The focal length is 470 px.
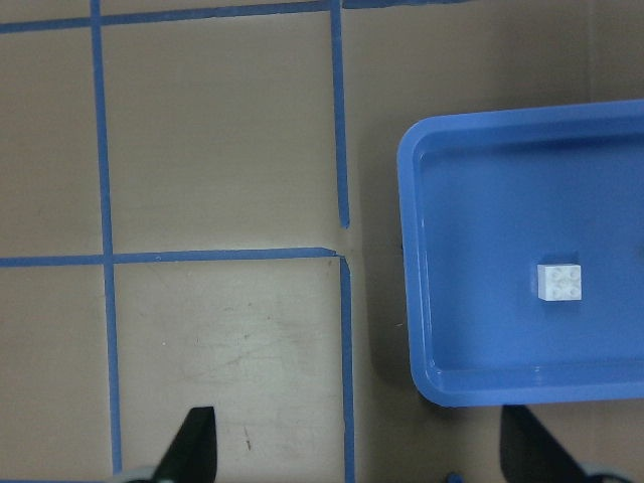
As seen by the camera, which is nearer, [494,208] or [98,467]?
[494,208]

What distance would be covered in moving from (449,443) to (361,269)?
195 mm

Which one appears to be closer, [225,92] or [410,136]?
[410,136]

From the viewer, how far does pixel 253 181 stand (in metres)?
0.467

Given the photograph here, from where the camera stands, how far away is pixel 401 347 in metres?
0.464

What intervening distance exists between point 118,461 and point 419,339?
1.115 ft

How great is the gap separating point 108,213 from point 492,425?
44.3 cm

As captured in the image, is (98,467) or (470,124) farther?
(98,467)

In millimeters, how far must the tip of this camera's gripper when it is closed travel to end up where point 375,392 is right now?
324

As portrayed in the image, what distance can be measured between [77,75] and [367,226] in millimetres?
333

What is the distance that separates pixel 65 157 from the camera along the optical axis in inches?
18.83

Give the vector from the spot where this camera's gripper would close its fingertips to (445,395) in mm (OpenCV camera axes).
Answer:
(98, 85, 271)

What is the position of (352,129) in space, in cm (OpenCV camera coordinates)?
(2.6, -11.0, 45.9)

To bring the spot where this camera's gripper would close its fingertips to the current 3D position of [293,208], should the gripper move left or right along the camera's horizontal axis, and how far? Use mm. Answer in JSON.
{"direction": "left", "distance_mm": 45}

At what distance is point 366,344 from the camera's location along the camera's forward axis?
0.466 meters

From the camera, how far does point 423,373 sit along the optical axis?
0.428 meters

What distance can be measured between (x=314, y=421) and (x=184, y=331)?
0.161m

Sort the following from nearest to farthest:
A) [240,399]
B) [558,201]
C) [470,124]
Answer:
[470,124] < [558,201] < [240,399]

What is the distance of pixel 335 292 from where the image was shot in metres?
0.466

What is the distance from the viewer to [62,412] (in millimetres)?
489

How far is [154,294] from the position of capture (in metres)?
0.478

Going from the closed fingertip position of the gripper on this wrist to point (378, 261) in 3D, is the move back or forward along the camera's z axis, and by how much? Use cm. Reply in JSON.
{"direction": "forward", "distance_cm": 30.2}

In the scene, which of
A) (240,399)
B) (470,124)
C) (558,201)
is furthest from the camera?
(240,399)

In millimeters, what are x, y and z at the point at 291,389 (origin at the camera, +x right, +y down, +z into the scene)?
(-36, 152, 473)

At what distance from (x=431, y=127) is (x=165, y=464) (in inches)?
14.65

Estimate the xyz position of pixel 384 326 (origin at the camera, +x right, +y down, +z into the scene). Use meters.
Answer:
(0.058, 0.086, 0.464)

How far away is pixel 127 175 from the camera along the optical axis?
475 millimetres
